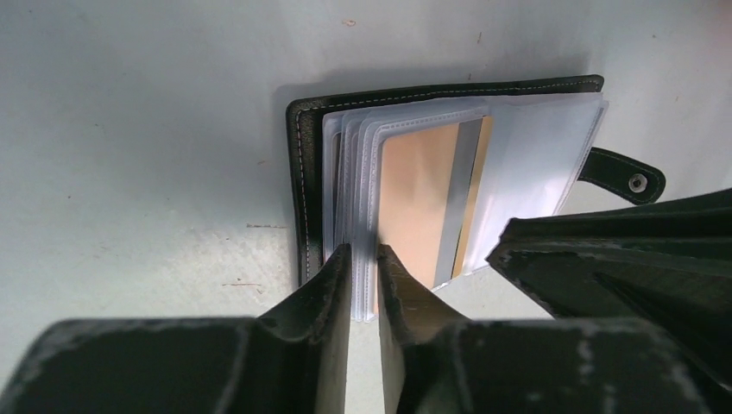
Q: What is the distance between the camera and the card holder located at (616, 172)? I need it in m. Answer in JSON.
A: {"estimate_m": 0.193}
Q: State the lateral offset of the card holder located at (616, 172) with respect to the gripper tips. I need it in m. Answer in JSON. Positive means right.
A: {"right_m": 0.132}
